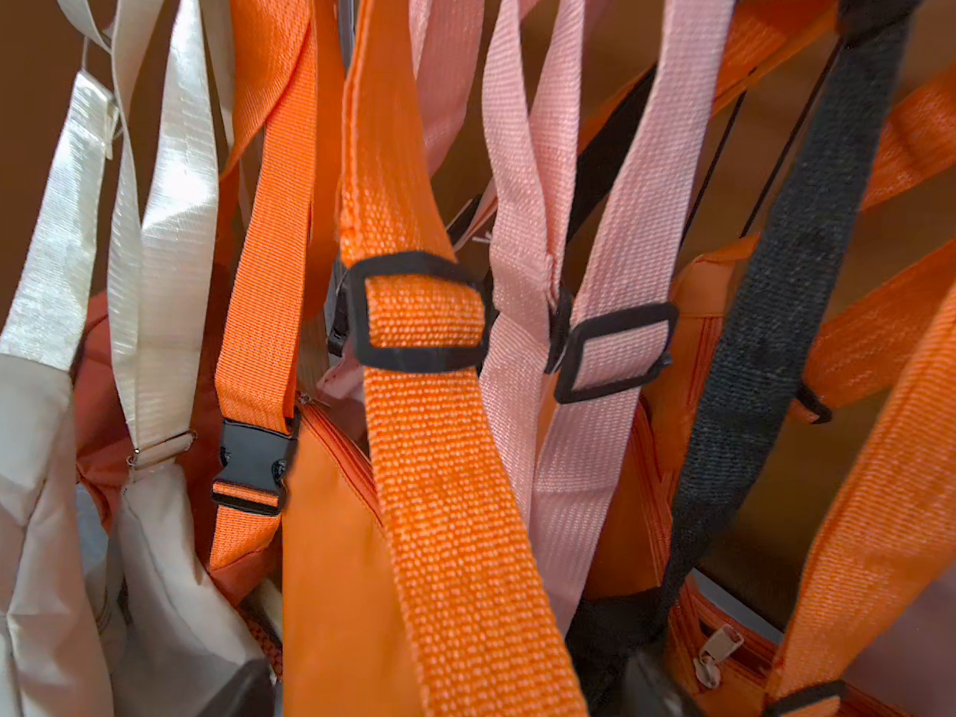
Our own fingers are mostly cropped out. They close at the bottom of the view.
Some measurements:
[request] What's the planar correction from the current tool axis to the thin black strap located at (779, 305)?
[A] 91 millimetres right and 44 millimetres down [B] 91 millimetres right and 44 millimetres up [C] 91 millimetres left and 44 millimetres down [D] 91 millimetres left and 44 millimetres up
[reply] B
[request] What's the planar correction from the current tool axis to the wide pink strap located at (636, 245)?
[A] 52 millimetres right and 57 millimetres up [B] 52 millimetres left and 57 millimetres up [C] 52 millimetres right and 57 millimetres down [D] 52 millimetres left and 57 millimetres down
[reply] A
